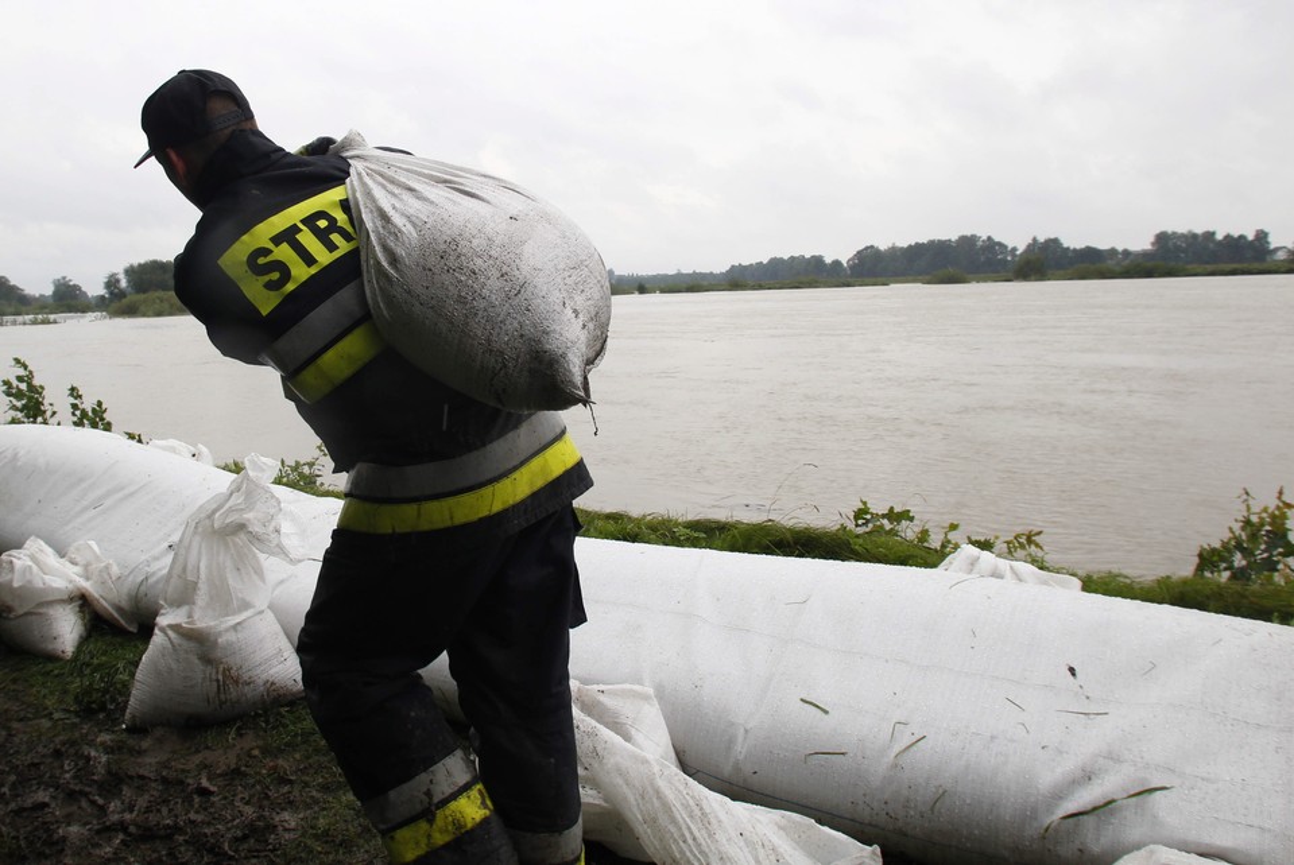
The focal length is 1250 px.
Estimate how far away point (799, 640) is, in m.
2.59
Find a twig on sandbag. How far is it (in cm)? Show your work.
Position in the image: (1104, 806)
Edges: (1042, 830), (1170, 787)
Span in pixels = √((1170 - 1042)² + (830 - 787)²) = 135 px
True span ≈ 23.0 cm
Depth = focal length · true span / span in pixels = 1250 · 23.0 / 135 = 213.0 cm
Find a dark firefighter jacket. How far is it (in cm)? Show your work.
Position in the image: (345, 364)
Edges: (200, 178), (511, 530)
Span in pixels = √((511 - 200)² + (530 - 178)²) = 470 px
True span ≈ 72.9 cm
Depth = focal length · true span / span in pixels = 1250 · 72.9 / 470 = 193.9 cm
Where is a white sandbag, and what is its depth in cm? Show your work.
Position in the image: (477, 280)
Edges: (334, 146), (588, 383)
Span in pixels = √((588 - 334)² + (383 - 146)²) = 347 px
True span ≈ 51.4 cm
Depth = focal length · true span / span in pixels = 1250 · 51.4 / 347 = 185.2 cm
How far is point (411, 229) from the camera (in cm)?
185.0
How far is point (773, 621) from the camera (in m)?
2.65
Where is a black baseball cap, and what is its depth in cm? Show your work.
Position in the image: (188, 109)
Edges: (144, 131), (237, 85)
Span in pixels = √((237 - 144)² + (131 - 85)²) = 104 px
True span ≈ 16.4 cm
Depth = focal length · true span / span in pixels = 1250 · 16.4 / 104 = 197.1 cm
